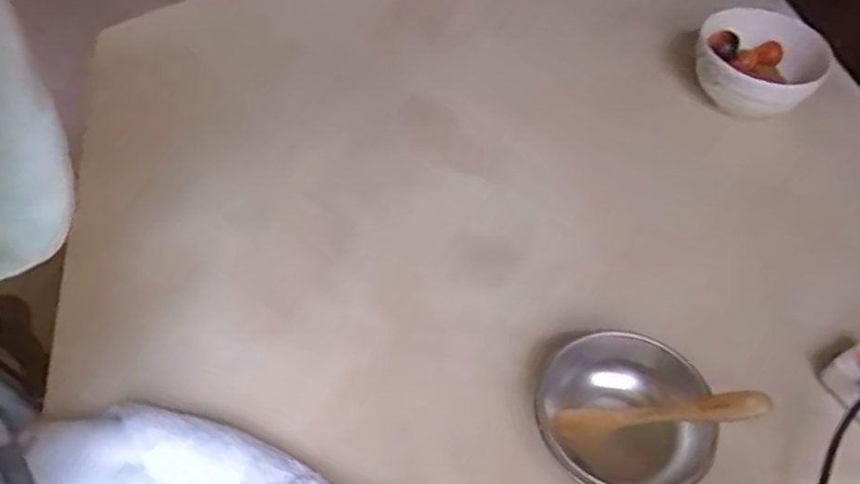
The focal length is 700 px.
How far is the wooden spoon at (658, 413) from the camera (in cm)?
47.5
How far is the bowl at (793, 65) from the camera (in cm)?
70.9
